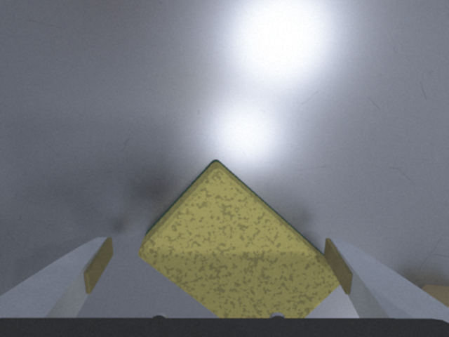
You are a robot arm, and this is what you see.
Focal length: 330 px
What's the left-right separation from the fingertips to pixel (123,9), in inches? 1.8 in to the left
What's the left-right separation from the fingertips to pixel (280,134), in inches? 1.3 in to the right
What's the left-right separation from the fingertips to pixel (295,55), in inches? 1.5 in to the right
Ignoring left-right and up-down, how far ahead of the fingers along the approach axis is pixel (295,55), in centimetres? about 2.3 cm
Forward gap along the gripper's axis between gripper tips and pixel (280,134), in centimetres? about 2.0 cm
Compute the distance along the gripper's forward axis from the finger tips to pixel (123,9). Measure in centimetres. about 2.0 cm
